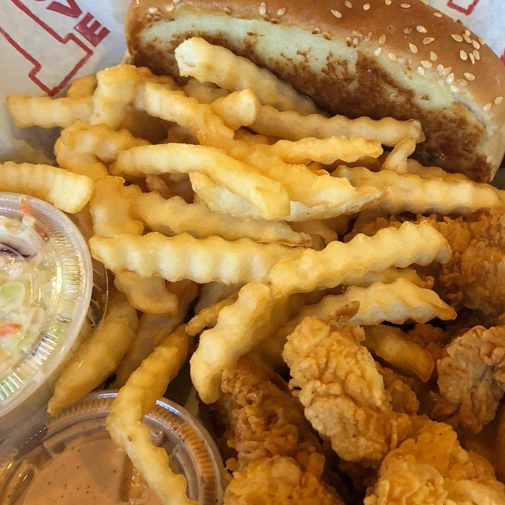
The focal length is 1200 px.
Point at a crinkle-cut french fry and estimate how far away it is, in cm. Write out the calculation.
Position in the image: (304, 279)
Edge pixels: (192, 357), (425, 223)
Apparent span = √((425 - 192)² + (357 - 223)²) = 269 px
Actual span ≈ 6.8 cm
Depth = focal length · actual span / apparent span = 1200 · 6.8 / 269 = 30.3 cm
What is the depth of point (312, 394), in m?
0.28
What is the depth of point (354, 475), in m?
0.30
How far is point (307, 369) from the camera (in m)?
0.29
